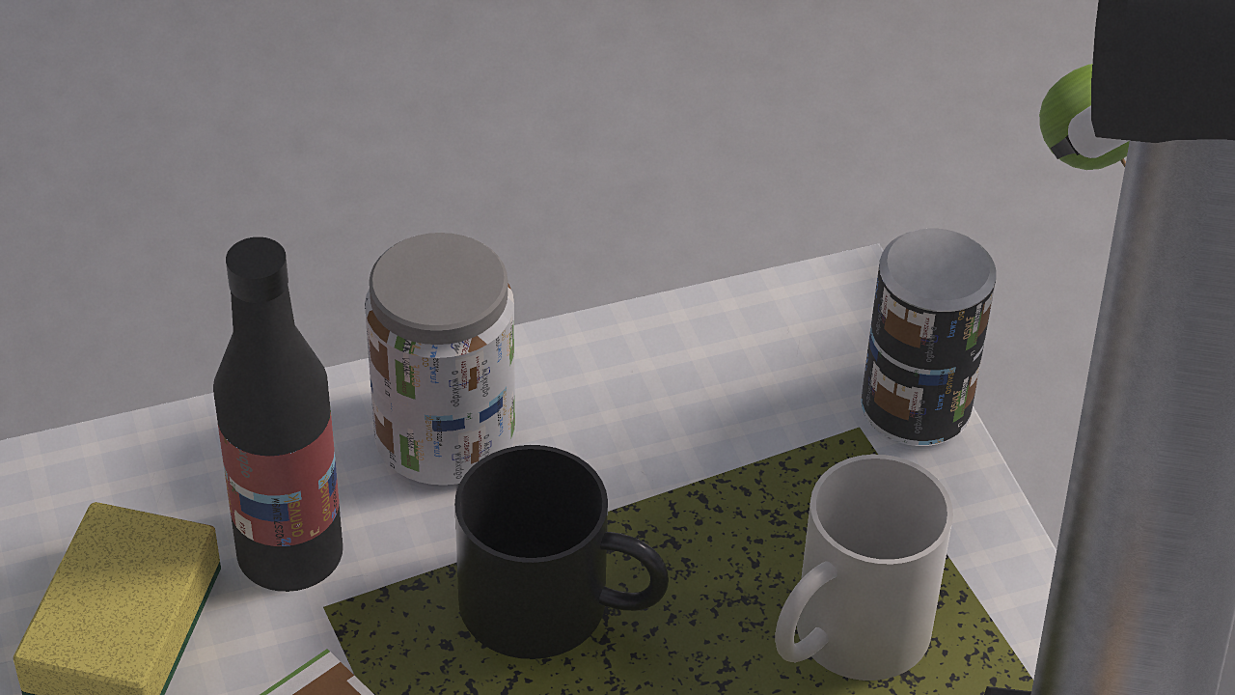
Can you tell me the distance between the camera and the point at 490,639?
4.498 ft

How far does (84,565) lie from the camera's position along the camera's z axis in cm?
136.6

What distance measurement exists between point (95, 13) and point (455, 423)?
4.949ft

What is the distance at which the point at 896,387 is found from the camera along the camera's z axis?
4.765 feet

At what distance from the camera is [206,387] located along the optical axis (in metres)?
2.399

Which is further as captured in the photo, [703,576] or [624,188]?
[624,188]

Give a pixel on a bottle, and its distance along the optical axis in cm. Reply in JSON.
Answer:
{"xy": [275, 430], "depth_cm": 130.6}

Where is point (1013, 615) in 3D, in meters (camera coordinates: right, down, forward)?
(0.221, 0.149, 1.402)

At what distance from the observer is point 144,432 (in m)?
1.481

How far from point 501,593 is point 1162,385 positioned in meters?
0.432

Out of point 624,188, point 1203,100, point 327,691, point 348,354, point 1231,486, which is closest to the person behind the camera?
point 1203,100

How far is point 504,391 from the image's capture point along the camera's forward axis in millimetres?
1424

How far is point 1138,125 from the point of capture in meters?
0.968

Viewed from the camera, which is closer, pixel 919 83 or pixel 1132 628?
pixel 1132 628

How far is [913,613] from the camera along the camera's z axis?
1.334m

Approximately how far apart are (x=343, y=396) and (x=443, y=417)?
0.117 metres

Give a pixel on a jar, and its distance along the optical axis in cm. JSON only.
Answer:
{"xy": [440, 356], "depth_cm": 137.3}

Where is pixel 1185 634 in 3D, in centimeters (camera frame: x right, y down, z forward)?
(24.7, 12.5, 109.5)

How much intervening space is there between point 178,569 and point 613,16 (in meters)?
1.528
